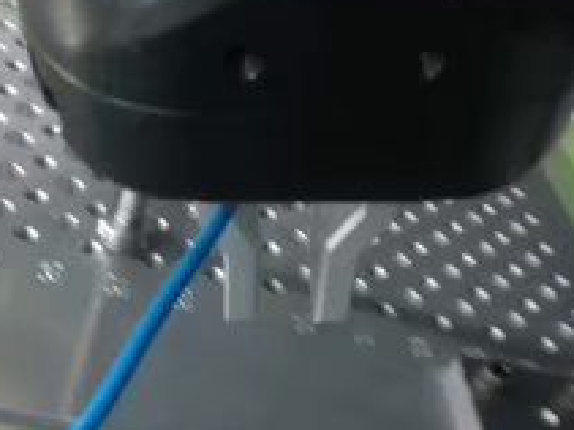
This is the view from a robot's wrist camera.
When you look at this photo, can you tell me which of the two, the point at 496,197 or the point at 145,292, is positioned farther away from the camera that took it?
The point at 496,197
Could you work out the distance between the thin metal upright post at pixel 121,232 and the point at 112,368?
53 millimetres
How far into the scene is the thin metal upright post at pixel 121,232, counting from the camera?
254 millimetres
